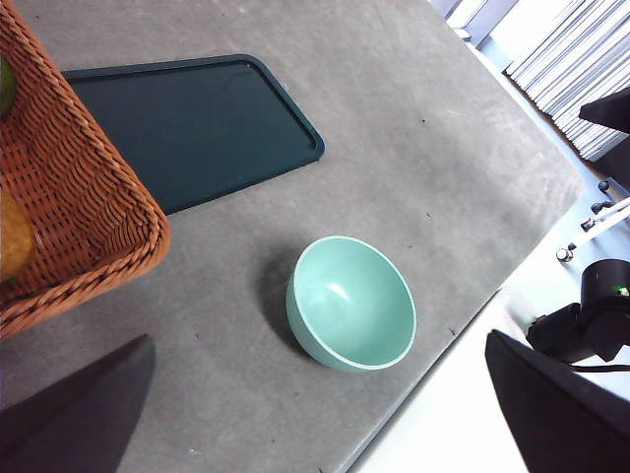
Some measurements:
fingertips to the flat dark green rectangular tray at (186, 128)	Left: 13.6 cm, up: 1.6 cm, forward: 34.9 cm
